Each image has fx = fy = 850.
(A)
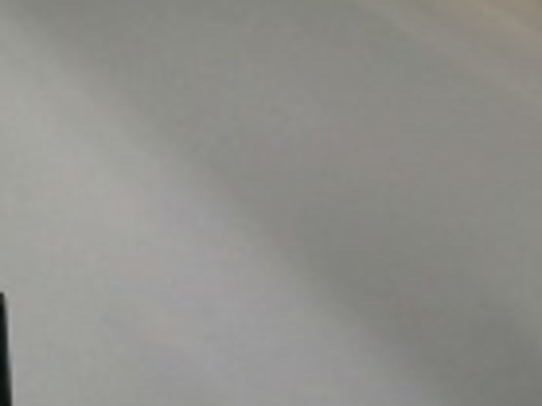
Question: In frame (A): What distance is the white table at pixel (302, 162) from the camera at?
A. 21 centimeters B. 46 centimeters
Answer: A.

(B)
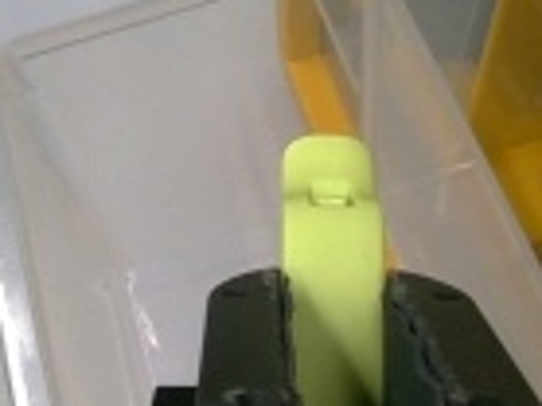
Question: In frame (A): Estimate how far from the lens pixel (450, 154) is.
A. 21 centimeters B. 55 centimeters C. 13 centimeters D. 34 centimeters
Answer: A.

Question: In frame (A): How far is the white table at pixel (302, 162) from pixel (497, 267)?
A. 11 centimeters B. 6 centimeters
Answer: B.

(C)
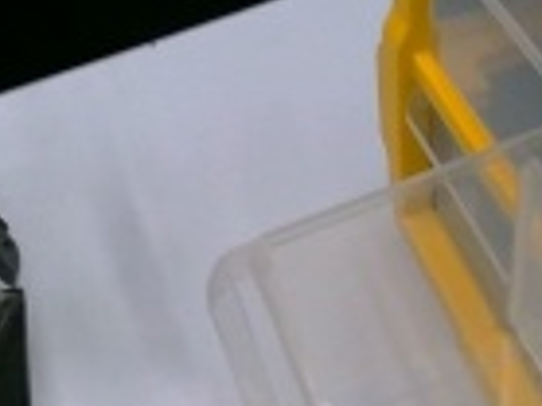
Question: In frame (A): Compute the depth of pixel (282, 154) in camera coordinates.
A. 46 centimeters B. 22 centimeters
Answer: B.

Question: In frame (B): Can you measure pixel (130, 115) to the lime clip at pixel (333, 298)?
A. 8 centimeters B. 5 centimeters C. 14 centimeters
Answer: A.

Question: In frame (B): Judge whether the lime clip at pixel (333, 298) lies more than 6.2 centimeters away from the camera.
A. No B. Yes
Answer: B.

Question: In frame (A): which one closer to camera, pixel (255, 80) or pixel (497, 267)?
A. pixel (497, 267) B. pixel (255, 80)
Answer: A.

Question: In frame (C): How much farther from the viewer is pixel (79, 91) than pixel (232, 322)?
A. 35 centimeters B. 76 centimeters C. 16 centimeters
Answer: A.

